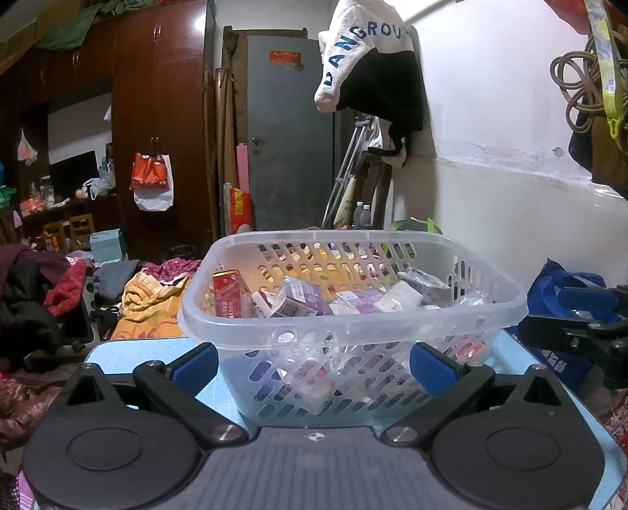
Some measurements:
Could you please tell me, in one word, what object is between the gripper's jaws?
Basket
What's the range from the camera to pixel [145, 106], in centimeters?
Its depth is about 180cm.
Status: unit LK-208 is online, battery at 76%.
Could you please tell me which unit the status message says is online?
Unit LK-208
Can you see whether the basket near [353, 318] or the light blue table near [126, 349] is farther from the camera?
The light blue table is the farther one.
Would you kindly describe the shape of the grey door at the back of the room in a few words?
A tall, upright rectangle
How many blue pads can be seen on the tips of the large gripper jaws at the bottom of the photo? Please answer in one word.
Two
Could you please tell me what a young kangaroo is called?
A young kangaroo is called a joey.
